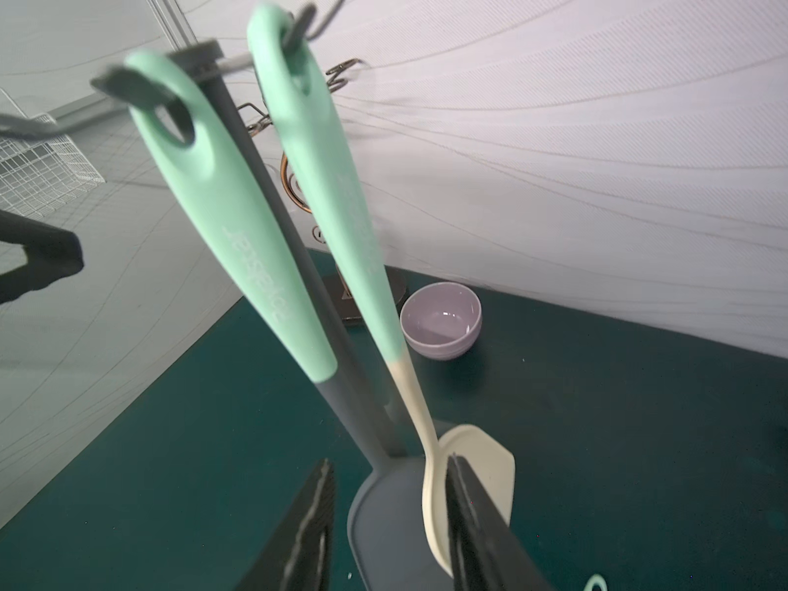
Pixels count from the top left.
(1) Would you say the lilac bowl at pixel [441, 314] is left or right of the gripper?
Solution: right
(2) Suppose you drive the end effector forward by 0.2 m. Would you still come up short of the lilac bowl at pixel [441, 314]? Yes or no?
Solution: yes
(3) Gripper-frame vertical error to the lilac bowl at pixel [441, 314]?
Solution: down 0.179 m
